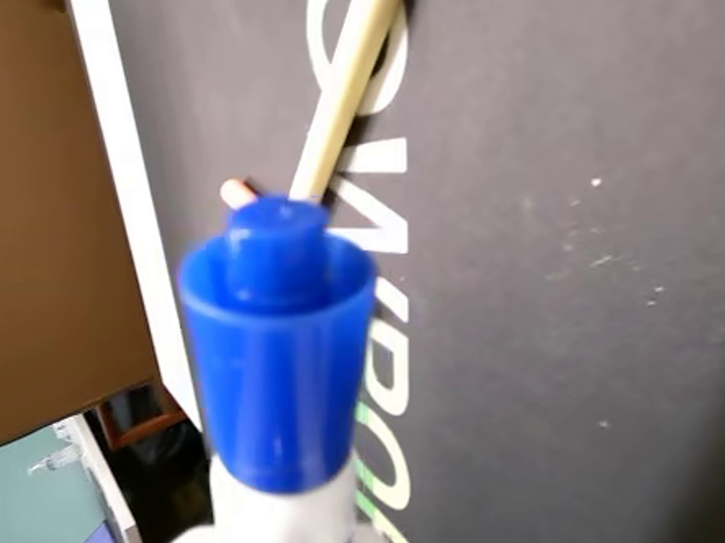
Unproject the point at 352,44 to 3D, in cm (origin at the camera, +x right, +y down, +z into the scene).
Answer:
(-0.2, -5.0, 12.8)

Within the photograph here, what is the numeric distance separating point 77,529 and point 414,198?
2296 mm

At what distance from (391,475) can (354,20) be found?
13.8cm

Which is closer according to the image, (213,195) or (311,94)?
(311,94)

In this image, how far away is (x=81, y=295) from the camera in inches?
18.61

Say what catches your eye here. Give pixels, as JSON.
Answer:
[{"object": "blue marker", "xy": [274, 422]}]

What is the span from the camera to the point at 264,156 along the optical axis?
193 millimetres

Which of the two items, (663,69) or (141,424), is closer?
(663,69)

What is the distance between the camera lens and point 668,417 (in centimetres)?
10.5

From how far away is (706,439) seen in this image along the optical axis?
0.100 m

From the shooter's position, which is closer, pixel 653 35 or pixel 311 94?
pixel 653 35

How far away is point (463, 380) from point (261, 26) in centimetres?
11.8

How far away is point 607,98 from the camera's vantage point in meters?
0.096

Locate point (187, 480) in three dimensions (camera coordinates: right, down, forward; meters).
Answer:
(-0.642, 0.768, 2.028)

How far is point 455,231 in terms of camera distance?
132 mm

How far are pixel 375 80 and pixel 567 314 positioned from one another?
0.227ft

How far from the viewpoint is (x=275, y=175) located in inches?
7.52

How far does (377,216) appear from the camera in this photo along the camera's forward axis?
153mm
